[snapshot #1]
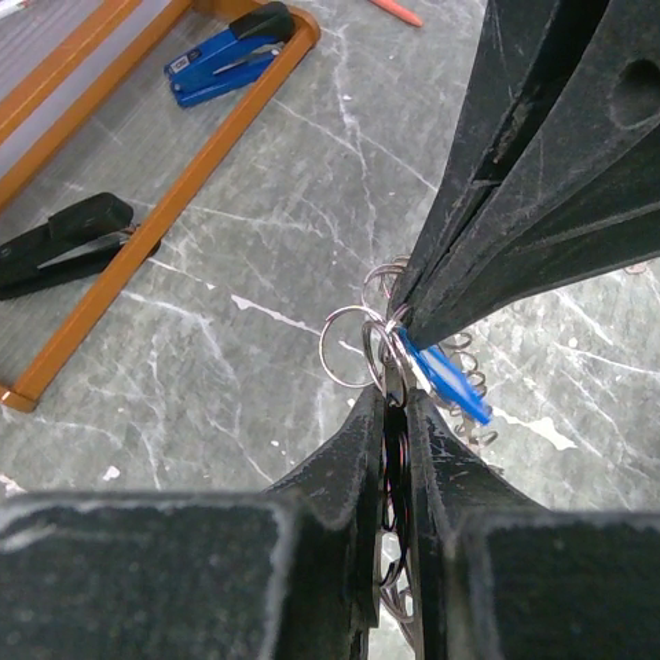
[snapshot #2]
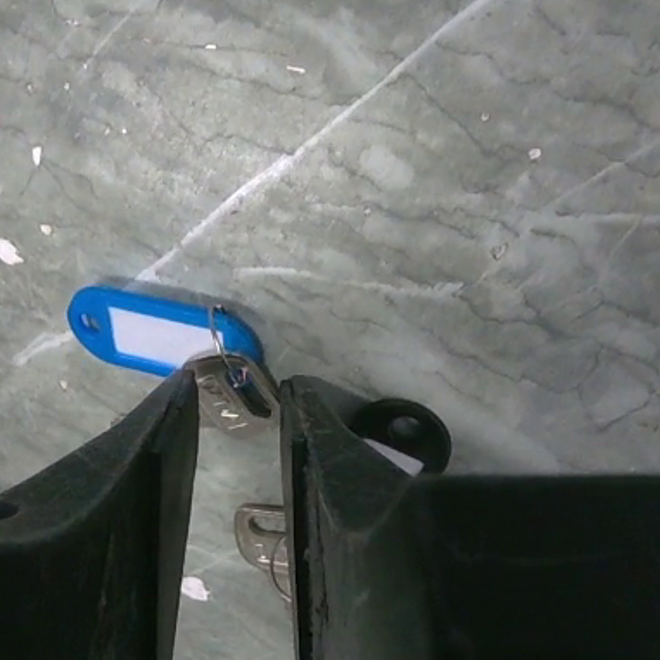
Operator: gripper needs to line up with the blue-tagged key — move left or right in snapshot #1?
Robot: right
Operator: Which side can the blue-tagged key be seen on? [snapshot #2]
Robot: left
